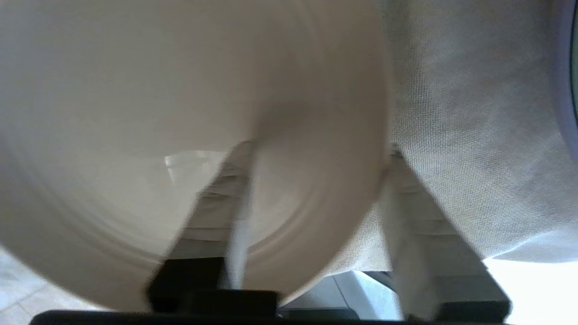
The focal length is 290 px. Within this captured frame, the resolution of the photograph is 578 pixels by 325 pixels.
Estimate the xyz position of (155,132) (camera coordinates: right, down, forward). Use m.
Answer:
(-0.070, -0.016, 0.148)

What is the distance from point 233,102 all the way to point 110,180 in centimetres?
8.3

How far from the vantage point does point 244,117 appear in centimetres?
14.3

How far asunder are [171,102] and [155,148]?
0.025 m

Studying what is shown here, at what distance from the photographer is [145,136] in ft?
0.488

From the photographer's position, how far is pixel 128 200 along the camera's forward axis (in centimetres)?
15.9

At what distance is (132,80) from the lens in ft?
0.445

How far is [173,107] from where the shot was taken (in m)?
0.143

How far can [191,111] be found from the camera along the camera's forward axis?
0.143 metres

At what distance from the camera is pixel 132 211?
0.159 m

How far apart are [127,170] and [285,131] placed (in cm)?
9.0

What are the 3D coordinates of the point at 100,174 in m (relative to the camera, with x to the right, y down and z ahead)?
(-0.103, 0.006, 0.156)

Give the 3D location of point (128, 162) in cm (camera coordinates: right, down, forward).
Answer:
(-8.8, 0.0, 15.6)

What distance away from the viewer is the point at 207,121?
14.6 cm

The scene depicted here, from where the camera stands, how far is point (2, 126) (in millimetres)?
134

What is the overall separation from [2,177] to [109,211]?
4.7 centimetres

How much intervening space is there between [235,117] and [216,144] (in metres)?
0.017
